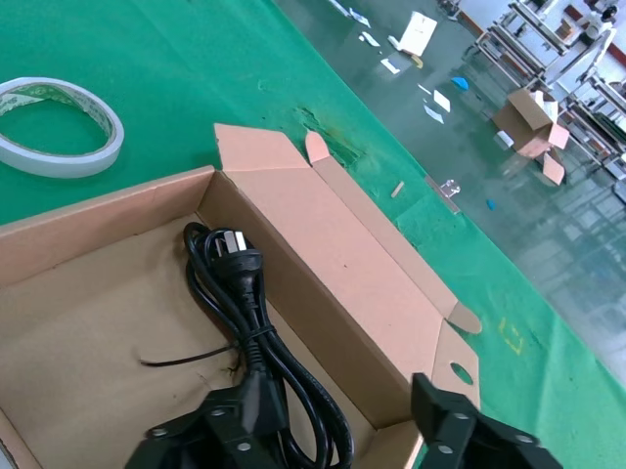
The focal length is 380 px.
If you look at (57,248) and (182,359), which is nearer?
(57,248)

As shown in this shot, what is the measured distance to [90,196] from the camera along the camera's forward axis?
10.97 inches

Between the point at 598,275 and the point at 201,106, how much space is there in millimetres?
3870

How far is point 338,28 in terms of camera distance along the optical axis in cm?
317.7

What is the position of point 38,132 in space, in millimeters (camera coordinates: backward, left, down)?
(-286, 209, -79)

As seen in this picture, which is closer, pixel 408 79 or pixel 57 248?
pixel 57 248

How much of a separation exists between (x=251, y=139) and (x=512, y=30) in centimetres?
669.2

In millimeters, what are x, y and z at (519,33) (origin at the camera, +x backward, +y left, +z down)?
(-5554, -3000, -2983)

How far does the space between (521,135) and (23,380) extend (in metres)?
4.30

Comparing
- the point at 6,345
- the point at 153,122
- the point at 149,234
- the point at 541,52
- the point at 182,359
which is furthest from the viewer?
the point at 541,52

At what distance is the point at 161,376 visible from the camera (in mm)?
234

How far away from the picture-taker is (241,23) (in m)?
0.57

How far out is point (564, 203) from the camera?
12.728 ft

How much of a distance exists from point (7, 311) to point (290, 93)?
423 millimetres

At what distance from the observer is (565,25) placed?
5.56 meters

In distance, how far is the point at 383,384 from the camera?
279mm

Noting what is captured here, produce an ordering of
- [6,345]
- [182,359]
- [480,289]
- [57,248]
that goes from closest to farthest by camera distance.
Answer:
1. [6,345]
2. [57,248]
3. [182,359]
4. [480,289]

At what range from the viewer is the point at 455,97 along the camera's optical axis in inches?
150.88

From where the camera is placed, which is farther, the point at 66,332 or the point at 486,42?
the point at 486,42

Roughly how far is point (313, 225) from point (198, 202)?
0.10 meters

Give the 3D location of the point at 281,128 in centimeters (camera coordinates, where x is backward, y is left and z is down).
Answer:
(-47.0, 4.2, -13.3)

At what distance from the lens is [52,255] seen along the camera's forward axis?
0.22 meters

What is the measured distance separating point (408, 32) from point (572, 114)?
11.390ft
